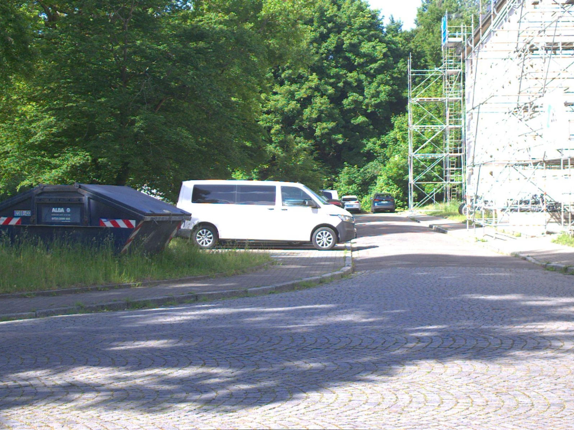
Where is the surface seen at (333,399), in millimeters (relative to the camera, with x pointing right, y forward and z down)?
(338, 9048, 1349)

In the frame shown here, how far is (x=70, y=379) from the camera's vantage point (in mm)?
9930

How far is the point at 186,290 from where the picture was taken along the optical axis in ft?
64.8

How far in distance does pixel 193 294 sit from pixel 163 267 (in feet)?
7.65

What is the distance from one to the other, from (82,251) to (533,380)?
12507 millimetres

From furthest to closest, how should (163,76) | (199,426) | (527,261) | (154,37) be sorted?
(154,37), (163,76), (527,261), (199,426)

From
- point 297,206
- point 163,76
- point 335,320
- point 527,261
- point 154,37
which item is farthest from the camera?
point 154,37

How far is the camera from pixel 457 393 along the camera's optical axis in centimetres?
925

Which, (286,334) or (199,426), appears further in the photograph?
(286,334)

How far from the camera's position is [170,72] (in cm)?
5282

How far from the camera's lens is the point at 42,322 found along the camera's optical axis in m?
15.6

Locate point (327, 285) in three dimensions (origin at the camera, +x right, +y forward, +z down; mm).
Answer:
(712, 21519, 1234)

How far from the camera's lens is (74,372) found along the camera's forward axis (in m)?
10.2

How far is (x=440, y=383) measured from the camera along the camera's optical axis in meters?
9.76

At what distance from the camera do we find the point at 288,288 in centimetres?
2100

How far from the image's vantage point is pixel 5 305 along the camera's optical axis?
58.0 ft

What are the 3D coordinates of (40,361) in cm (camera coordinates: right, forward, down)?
(-219, 1088, 129)

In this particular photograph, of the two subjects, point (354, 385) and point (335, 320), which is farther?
point (335, 320)

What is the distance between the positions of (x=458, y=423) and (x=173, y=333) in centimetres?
550

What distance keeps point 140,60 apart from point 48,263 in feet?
99.7

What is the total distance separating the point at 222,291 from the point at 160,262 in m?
2.22

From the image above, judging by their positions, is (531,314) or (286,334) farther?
(531,314)

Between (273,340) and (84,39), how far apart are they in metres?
38.6
